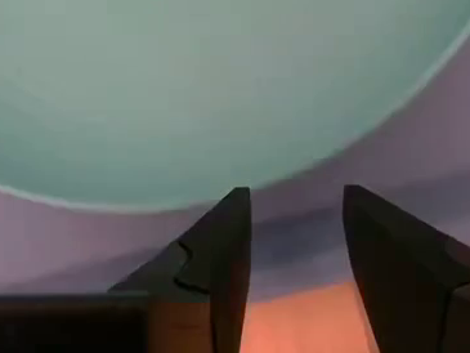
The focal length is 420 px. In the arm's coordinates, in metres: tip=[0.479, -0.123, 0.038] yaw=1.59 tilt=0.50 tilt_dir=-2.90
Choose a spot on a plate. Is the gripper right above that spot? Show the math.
Plate: pixel (131, 47)
Spot straight below the gripper: (296, 196)
Offset right in the picture ~ -0.058 m
Offset up in the picture ~ 0.054 m
Picture right, in the arm's axes = (cos(yaw), sin(yaw)) = (cos(1.59), sin(1.59)) = (-0.019, 1.000)
Picture up, in the arm's axes = (-sin(yaw), cos(yaw)) = (-1.000, -0.019)
Move = offset right * picture right + offset up * picture up = -0.058 * (-0.019, 1.000) + 0.054 * (-1.000, -0.019) = (-0.053, -0.059) m
Goal = tip + move = (0.479, -0.123) + (-0.053, -0.059) = (0.426, -0.182) m
Distance to move = sqrt((-0.053)**2 + (-0.059)**2) = 0.079 m
Lined up (within 0.02 m)? 0.079 >= 0.02, so no
